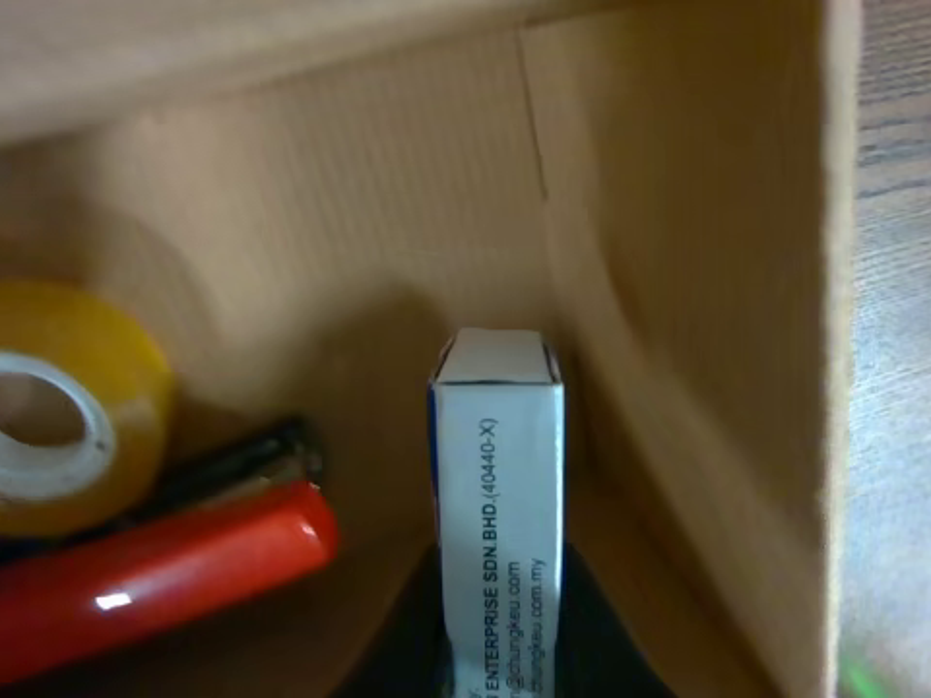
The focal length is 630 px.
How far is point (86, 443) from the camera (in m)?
0.141
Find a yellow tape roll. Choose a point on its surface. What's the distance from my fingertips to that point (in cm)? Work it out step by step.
Where the fingertips would meet: pixel (502, 573), depth ≈ 9.5 cm
Yellow tape roll: pixel (32, 336), depth ≈ 12.9 cm
Forward = object depth - fingertip depth = 12.9 - 9.5 = 3.4 cm
Right of the fingertips ≈ -9.7 cm
Down from the fingertips ≈ -3.7 cm
Distance = sqrt(forward^2 + right^2 + down^2) = sqrt(3.4^2 + (-9.7)^2 + (-3.7)^2) = 10.9 cm
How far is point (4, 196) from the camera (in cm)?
13.3
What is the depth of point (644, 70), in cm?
10.3
